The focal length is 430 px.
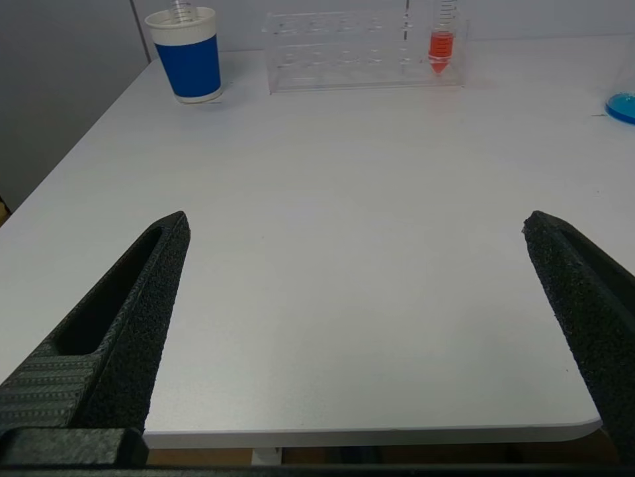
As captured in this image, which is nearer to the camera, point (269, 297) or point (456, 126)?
point (269, 297)

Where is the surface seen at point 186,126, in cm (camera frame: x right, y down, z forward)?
(-14.8, -12.6, 48.3)

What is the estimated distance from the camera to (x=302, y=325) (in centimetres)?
26.5

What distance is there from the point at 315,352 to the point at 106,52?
70.6cm

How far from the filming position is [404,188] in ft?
1.202

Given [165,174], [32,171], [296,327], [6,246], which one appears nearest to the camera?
[296,327]

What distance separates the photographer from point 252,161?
0.418 metres

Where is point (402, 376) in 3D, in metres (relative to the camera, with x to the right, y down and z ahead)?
(0.047, 0.076, 0.234)

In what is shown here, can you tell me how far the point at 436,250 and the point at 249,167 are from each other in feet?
0.644

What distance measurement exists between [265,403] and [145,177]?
0.883 feet

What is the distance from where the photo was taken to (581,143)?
40.3cm

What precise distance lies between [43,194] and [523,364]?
42.1 cm

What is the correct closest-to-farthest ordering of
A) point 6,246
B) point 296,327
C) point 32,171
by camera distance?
point 296,327, point 6,246, point 32,171

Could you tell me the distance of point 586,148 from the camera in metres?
0.396

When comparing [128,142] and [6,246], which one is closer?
[6,246]

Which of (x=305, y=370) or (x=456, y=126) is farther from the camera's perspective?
(x=456, y=126)

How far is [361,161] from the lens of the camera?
1.320 ft

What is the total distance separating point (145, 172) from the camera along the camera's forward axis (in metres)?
0.415

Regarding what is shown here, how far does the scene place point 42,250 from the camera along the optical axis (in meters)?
0.338

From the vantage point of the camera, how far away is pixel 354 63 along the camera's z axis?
540 millimetres

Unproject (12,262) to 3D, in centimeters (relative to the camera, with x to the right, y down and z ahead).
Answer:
(-23.6, 1.9, 33.1)

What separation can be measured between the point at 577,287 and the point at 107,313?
0.337 ft

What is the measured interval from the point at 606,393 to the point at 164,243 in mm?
102
